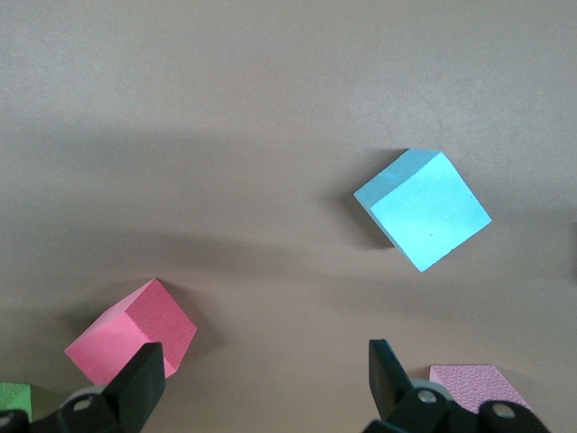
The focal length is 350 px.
If you convert top-origin pixel y to y-up coordinates using y' = height - y, which has the smaller y', the green block at pixel x=16, y=390 or the light blue block at pixel x=419, y=200?
=> the green block
Suppose the green block at pixel x=16, y=390 is to be moved into the light blue block at pixel x=419, y=200's column of the photo. Is the needed shift toward the left?
=> no
Reading across the image the way English is read, which one comes later, the green block at pixel x=16, y=390 or the pale pink block at pixel x=473, y=385?
=> the pale pink block
Could a small leftward step, from the camera's view, help line the gripper up with the pale pink block at pixel x=473, y=385?
=> no
Picture a shutter sliding up over the image from the bottom. Which gets covered first: the light blue block at pixel x=419, y=200 or the pale pink block at pixel x=473, y=385?
=> the pale pink block
